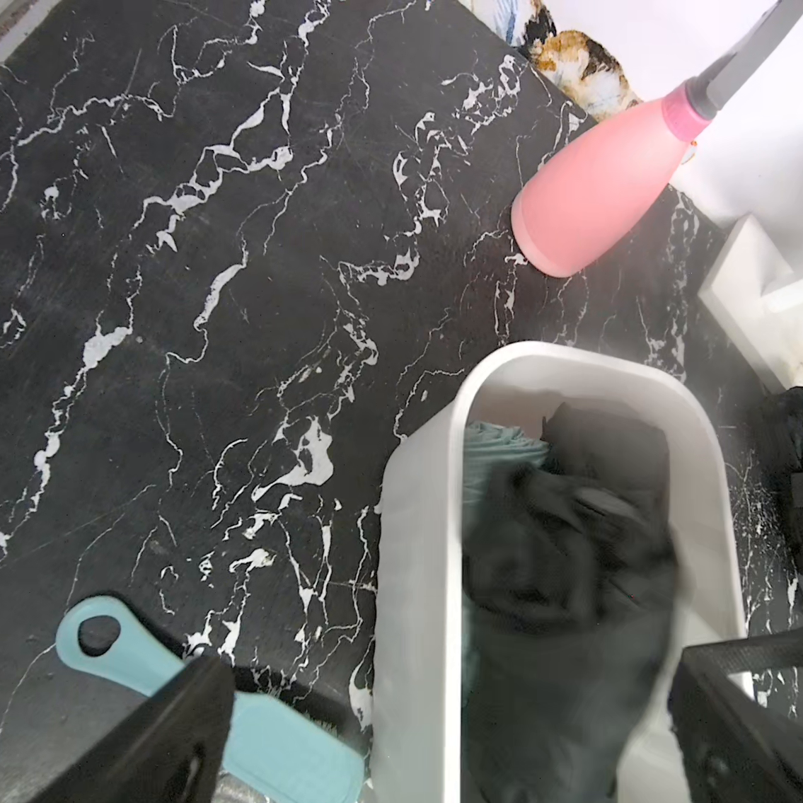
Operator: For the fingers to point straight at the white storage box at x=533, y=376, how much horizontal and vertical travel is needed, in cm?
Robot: Right 3.7 cm, up 0.1 cm
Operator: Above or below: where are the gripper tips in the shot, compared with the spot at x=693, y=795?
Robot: Above
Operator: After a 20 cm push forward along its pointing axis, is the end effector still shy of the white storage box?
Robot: No
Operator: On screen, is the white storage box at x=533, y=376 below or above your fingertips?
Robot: Above
